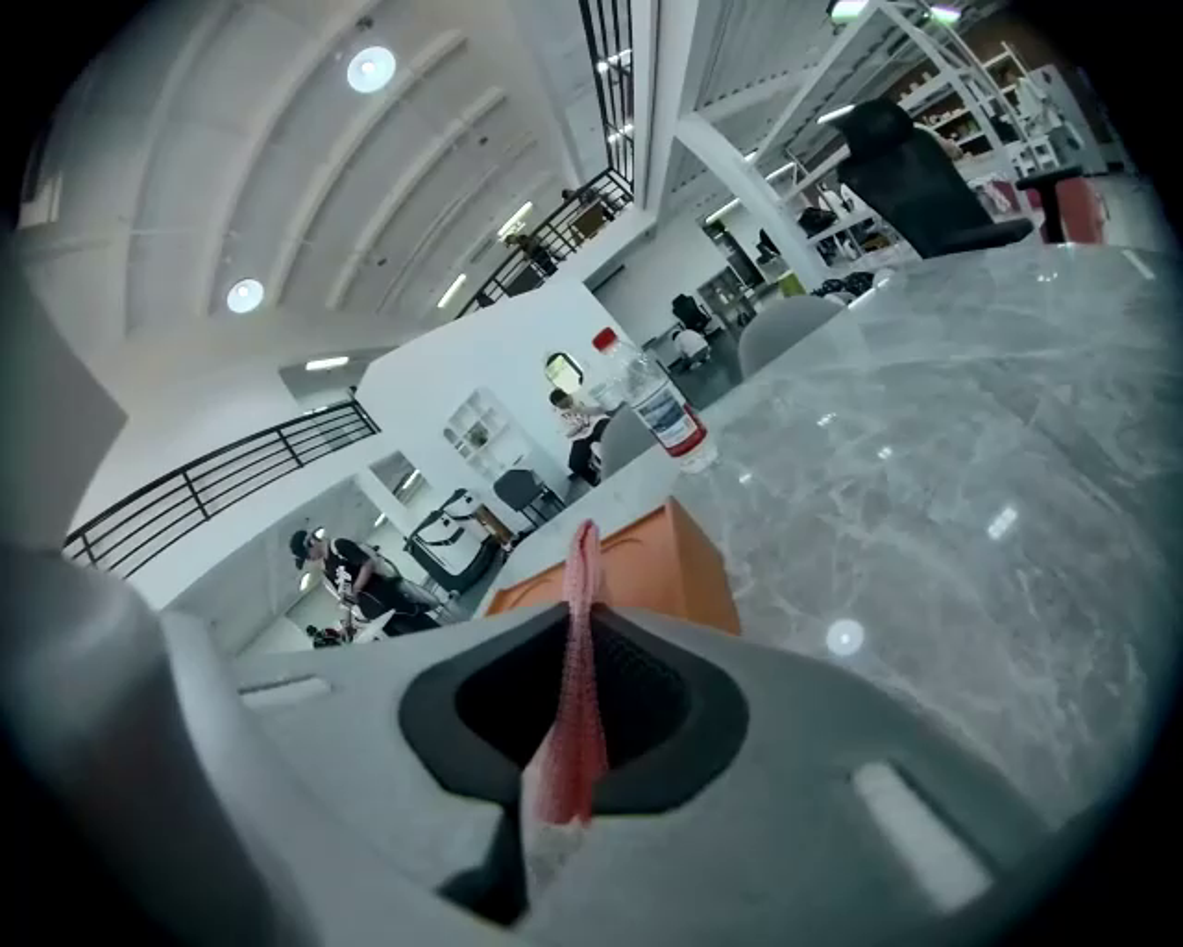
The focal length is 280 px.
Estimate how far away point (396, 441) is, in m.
3.869
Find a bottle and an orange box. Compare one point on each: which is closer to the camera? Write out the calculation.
Bottle: at (647, 389), depth ≈ 33.6 cm
Orange box: at (658, 563), depth ≈ 18.2 cm
Depths: 18.2 < 33.6
Answer: orange box
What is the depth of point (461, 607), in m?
3.080
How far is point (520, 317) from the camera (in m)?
3.162
